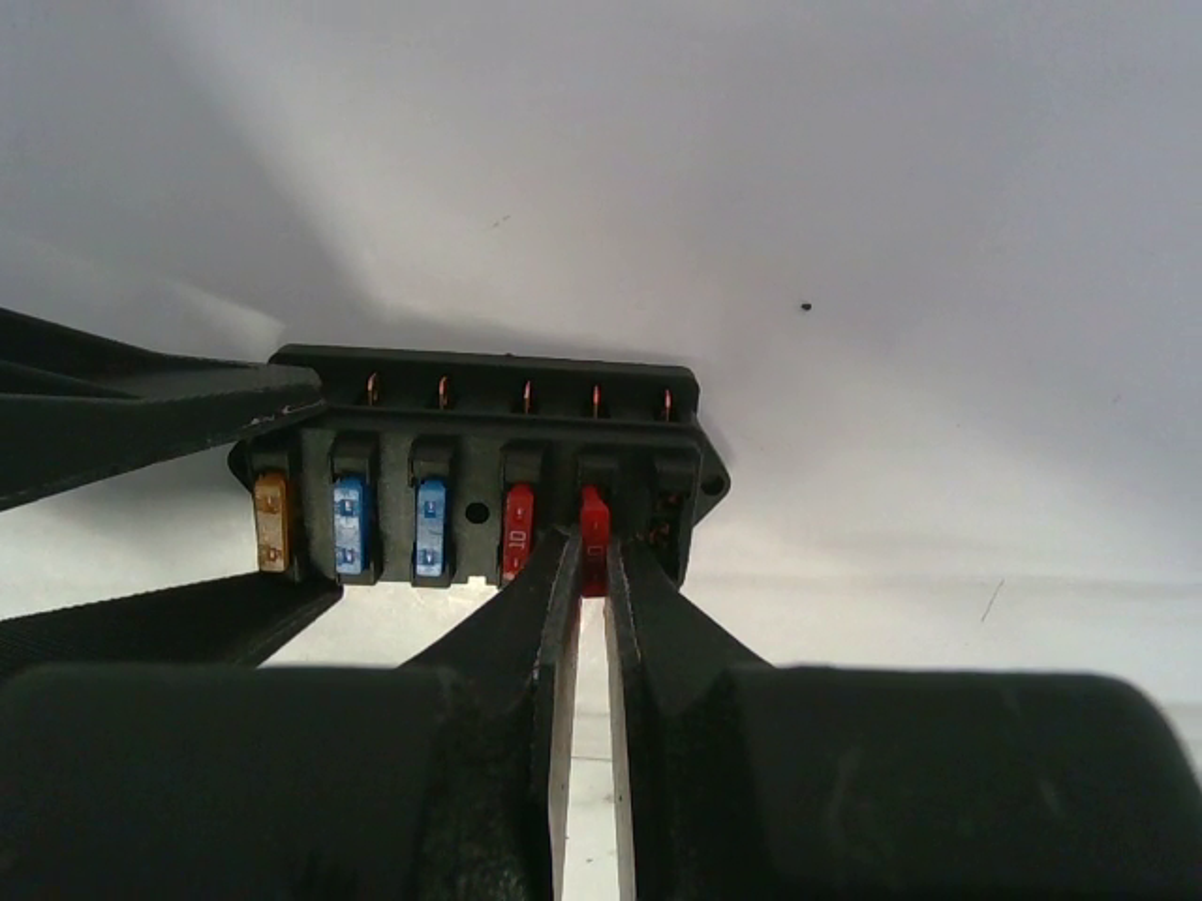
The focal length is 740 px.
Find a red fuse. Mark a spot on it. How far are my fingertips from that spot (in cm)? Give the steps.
Where the fingertips would meet: pixel (578, 544), depth: about 14.9 cm
Red fuse: pixel (594, 515), depth: about 14.4 cm
Forward = object depth - fingertip depth = 14.4 - 14.9 = -0.5 cm
Right of the fingertips: about 0.3 cm
Down from the fingertips: about -0.6 cm
Straight-line distance = sqrt(forward^2 + right^2 + down^2) = sqrt((-0.5)^2 + 0.3^2 + (-0.6)^2) = 0.8 cm
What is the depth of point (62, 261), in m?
0.153
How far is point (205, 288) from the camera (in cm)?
15.7
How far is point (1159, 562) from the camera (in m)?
0.198
